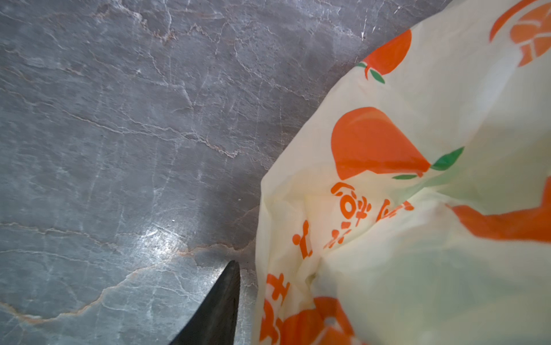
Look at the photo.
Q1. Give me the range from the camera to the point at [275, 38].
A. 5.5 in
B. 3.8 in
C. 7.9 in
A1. A

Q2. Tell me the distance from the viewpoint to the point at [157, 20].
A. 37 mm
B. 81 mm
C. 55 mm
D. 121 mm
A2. D

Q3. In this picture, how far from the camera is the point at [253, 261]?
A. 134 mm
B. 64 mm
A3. A

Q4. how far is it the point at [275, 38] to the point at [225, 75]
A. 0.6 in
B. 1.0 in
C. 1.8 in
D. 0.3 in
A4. C

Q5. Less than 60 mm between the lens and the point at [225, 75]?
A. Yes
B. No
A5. B

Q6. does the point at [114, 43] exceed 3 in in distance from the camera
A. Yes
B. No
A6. A

